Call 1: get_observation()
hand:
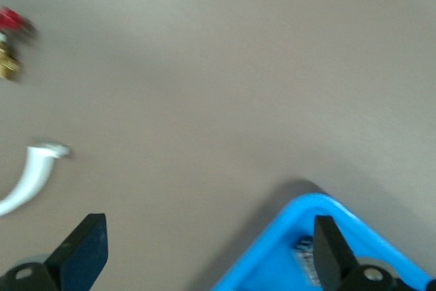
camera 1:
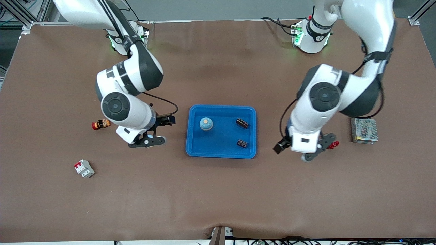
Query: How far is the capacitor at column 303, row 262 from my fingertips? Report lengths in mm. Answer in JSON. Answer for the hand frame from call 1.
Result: {"result_mm": 265}
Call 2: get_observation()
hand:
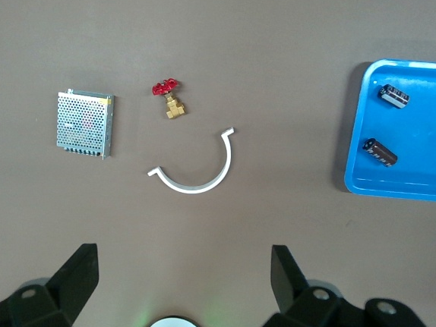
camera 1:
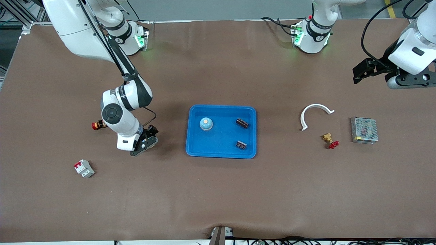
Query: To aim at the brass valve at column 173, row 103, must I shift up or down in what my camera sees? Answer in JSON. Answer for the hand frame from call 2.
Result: {"result": "up"}
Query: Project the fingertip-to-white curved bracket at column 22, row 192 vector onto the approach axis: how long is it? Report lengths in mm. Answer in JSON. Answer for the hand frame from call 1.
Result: {"result_mm": 220}
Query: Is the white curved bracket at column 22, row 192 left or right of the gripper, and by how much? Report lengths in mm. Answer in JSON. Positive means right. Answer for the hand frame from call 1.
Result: {"right_mm": -224}
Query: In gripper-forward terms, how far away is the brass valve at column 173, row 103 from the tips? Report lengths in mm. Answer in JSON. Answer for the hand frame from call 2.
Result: {"result_mm": 423}
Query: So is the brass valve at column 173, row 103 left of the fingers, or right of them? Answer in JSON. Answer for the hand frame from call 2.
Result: {"result": "left"}
